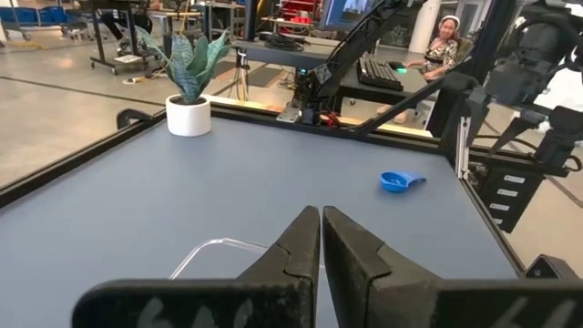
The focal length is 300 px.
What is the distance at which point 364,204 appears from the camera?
528mm

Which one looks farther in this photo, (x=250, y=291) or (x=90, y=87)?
(x=90, y=87)

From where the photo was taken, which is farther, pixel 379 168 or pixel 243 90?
pixel 243 90

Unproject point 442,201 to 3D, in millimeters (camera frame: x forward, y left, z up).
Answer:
(567, -286, -67)

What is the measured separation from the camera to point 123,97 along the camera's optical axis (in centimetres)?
360.5

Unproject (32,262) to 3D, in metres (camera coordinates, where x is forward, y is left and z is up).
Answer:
(0.346, 0.310, -0.113)

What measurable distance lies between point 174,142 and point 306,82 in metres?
0.35

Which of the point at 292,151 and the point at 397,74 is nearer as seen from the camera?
the point at 292,151

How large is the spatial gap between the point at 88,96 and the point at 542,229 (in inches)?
183.81

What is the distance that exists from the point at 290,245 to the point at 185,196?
0.46 meters

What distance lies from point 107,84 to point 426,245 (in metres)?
4.62

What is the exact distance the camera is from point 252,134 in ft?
2.45

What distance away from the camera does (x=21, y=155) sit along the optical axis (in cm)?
223.7

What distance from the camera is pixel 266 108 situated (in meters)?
0.88

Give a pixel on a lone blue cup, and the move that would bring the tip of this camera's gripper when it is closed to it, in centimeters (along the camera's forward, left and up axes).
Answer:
(399, 180), offset (47.8, -19.9, -0.8)

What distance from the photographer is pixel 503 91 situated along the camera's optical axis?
1.285ft

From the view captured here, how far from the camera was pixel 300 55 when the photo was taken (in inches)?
42.75

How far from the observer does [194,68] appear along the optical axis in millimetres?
637
